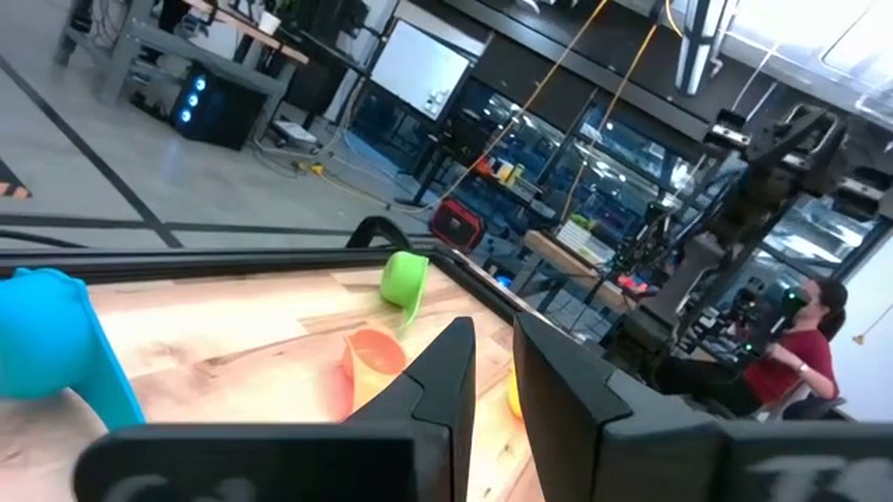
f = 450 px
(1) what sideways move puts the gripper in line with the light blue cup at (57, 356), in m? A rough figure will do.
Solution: Roughly 0.21 meters to the left for the light blue cup at (57, 356).
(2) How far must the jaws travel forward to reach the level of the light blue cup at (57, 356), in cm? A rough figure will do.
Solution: 10 centimeters forward.
